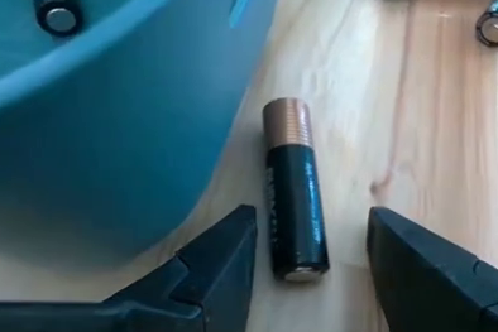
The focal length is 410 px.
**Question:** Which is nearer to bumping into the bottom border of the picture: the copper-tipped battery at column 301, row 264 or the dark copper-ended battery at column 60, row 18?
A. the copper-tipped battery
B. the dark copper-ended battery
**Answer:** A. the copper-tipped battery

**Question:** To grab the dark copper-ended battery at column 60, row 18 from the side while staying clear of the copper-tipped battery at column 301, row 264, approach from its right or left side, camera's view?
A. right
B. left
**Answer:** B. left

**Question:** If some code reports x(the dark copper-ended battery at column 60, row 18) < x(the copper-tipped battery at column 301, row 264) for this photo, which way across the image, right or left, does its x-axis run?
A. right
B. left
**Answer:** A. right

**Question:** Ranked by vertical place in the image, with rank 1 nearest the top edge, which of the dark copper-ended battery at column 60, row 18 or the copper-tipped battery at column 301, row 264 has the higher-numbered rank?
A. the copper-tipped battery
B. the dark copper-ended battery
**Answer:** A. the copper-tipped battery

